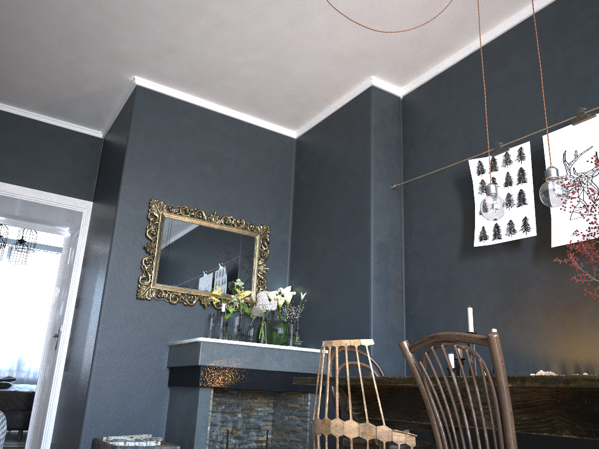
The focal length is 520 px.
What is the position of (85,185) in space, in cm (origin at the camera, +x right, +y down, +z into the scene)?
(-200, -45, 485)

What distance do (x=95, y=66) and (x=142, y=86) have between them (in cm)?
37

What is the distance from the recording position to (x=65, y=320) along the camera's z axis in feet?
14.7

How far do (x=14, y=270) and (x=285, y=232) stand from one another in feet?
19.4

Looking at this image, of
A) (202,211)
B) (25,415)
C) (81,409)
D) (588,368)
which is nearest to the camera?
(588,368)

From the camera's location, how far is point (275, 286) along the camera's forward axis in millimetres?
4390

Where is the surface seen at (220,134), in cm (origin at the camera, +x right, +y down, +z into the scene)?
(-68, -84, 444)

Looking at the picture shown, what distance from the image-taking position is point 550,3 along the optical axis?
310cm

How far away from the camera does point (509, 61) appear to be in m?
3.28

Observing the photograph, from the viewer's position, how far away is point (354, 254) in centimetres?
375

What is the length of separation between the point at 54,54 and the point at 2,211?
1930 millimetres

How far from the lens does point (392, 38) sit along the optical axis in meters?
3.54

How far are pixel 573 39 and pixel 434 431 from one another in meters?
2.51

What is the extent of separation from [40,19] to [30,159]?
5.01 ft

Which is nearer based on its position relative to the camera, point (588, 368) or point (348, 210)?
point (588, 368)

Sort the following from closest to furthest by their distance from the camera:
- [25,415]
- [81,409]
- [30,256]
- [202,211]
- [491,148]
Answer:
[491,148] < [81,409] < [202,211] < [25,415] < [30,256]

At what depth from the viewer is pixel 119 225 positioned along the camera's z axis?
3.79m

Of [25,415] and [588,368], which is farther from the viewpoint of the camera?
[25,415]

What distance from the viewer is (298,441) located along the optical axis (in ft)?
12.1

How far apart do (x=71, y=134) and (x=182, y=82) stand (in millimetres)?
1451

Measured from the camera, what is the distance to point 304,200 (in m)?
4.52

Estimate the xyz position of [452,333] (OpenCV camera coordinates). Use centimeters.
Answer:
(39, 26, 132)

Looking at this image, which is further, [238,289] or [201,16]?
[238,289]
